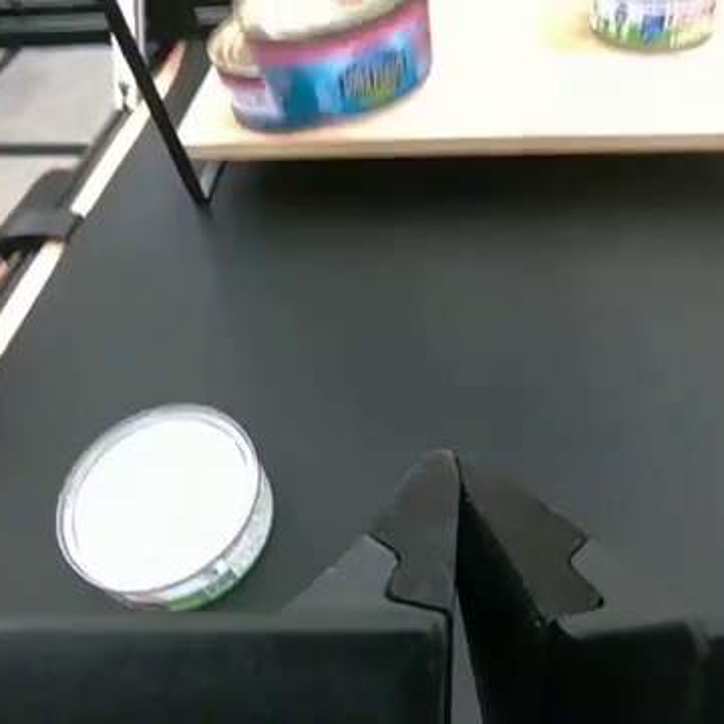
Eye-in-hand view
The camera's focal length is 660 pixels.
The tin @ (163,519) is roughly 9.1cm across.
